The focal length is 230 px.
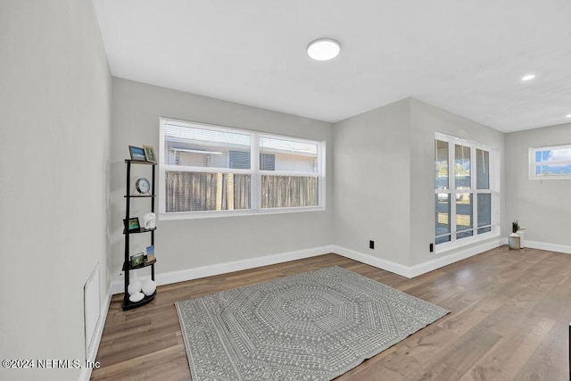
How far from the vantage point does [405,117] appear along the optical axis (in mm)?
3271

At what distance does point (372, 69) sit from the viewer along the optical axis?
250 cm

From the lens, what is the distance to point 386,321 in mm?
2143

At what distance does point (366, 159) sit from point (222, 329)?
3.16m

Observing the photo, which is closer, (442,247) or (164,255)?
(164,255)

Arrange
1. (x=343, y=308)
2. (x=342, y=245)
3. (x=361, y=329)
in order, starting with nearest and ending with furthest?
(x=361, y=329), (x=343, y=308), (x=342, y=245)

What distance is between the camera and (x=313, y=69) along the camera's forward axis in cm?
253

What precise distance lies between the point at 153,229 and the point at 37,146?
1822mm

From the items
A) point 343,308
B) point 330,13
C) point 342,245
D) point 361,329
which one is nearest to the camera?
point 330,13

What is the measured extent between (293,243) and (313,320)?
6.26 feet

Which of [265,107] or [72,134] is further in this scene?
[265,107]

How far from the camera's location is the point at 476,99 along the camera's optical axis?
10.8 feet

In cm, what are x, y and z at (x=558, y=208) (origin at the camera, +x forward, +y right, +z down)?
(448, 522, 34)

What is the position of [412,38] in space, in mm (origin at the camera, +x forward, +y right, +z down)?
(1987, 1077, -1285)

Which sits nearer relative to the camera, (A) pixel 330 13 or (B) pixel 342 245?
(A) pixel 330 13

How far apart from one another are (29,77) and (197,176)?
244cm

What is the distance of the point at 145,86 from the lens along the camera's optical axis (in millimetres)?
2879

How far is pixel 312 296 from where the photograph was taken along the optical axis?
265 cm

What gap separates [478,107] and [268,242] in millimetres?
3877

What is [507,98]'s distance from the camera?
10.7 ft

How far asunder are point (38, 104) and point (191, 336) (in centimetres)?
185

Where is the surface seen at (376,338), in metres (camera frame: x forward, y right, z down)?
(1.90, 0.74, 1.20)

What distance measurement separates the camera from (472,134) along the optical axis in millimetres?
4293
